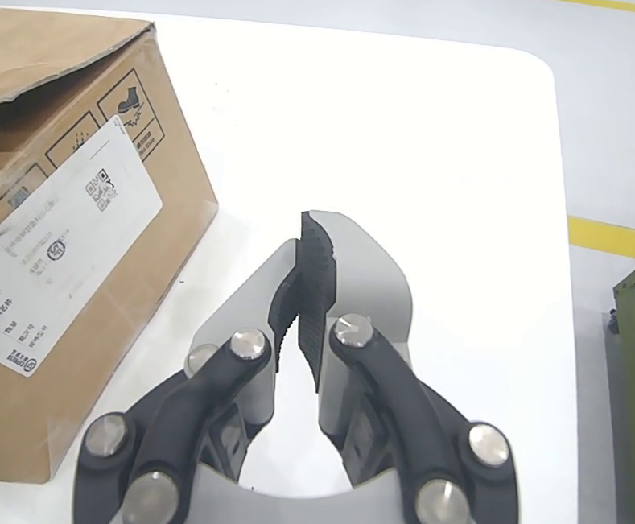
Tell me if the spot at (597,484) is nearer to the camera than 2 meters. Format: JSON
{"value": true}
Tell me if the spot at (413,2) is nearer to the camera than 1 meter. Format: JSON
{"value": false}
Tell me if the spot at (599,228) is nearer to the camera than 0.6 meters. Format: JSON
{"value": false}
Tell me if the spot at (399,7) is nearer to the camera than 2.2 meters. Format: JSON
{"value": true}
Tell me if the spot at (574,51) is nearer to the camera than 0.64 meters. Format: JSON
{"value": false}
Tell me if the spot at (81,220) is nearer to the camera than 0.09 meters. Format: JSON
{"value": false}
